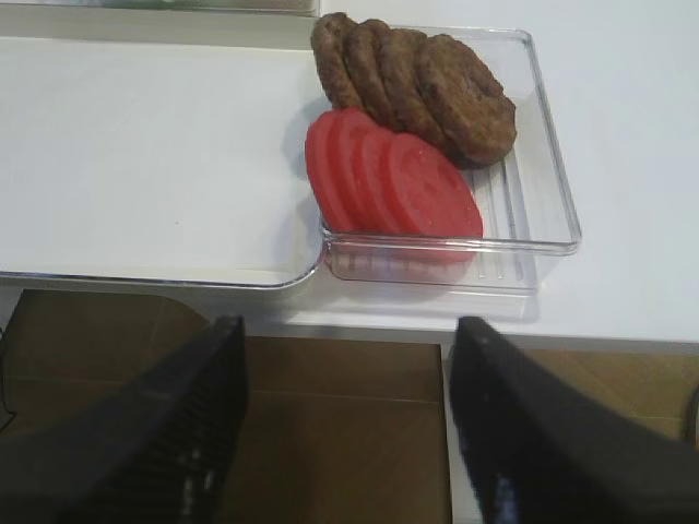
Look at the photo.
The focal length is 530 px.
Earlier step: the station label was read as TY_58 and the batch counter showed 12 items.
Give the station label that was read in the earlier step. TY_58
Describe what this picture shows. A robot gripper's two dark, blurry fingers point toward a white surface where a clear plastic container holds a row of brown patties and a row of red slices, next to an empty white tray.
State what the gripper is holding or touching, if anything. Nothing
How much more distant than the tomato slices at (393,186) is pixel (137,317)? 89.6 centimeters
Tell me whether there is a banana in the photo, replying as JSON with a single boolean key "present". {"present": false}
